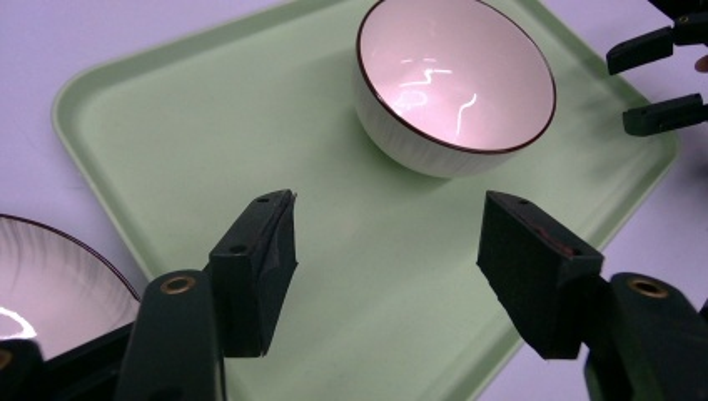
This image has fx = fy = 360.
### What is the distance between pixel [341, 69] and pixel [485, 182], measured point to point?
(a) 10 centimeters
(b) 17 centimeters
(b)

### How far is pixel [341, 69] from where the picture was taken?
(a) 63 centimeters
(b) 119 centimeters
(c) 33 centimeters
(c)

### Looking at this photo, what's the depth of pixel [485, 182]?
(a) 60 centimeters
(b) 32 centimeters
(b)

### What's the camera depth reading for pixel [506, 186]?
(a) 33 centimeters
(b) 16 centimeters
(a)

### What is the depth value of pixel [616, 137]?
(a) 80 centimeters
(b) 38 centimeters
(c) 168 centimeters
(b)

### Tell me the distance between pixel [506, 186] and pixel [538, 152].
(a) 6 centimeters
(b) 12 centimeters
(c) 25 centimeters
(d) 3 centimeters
(a)

